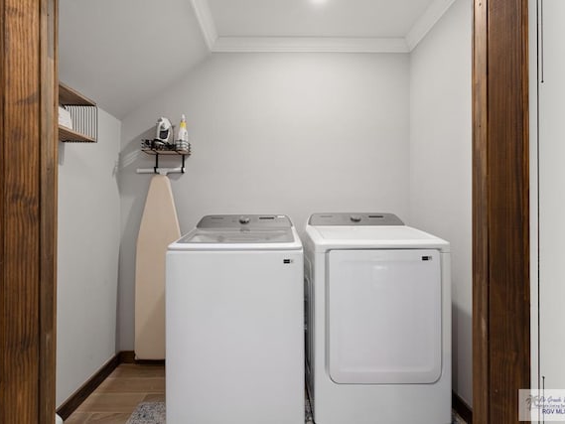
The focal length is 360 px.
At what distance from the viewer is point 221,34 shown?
8.65 feet

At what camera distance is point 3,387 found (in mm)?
913

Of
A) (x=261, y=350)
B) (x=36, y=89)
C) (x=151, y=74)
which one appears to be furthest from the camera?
(x=151, y=74)

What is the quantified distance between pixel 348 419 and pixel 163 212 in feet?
5.81

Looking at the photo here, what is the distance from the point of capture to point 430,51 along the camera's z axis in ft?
7.88

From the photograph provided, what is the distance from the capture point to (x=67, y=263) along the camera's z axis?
1937 millimetres

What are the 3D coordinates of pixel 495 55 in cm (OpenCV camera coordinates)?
(56, -41, 96)

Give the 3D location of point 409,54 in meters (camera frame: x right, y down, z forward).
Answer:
(0.96, -1.20, 2.75)

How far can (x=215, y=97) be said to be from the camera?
8.95ft

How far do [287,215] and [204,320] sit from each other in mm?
1179

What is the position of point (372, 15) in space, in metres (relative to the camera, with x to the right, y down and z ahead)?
(0.60, -1.31, 2.42)

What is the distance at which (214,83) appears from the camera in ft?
8.95

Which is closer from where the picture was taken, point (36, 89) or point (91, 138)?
point (36, 89)

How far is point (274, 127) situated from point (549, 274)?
2.13 metres

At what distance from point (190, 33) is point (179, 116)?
637 mm

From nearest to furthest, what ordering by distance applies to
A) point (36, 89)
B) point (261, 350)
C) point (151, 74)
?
point (36, 89), point (261, 350), point (151, 74)

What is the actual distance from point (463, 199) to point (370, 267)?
0.68 metres

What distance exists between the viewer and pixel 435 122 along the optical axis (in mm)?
2320

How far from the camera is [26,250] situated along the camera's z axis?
0.93 m

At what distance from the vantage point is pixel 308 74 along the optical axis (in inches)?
108

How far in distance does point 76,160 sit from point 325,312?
1.62 m

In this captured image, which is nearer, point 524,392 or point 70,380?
point 524,392

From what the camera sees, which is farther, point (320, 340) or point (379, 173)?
point (379, 173)
